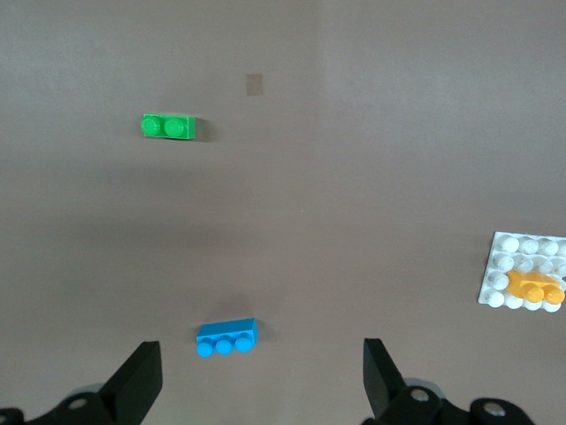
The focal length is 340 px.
<question>What's the 3D distance the surface at (501, 392) to the surface at (526, 139)? Reply in plain English.</question>
<answer>I'd say 460 mm.</answer>
<question>From the viewpoint of this shot, is the surface at (28, 385) under 1000 mm away?</question>
<answer>yes</answer>
<question>camera distance: the surface at (499, 122) less than the surface at (501, 392)?</question>
<answer>yes</answer>
<question>Please tell me whether the surface at (79, 395) or the surface at (355, 324) is farther from the camera. Reply in plain English.</question>
<answer>The farther one is the surface at (355, 324).</answer>
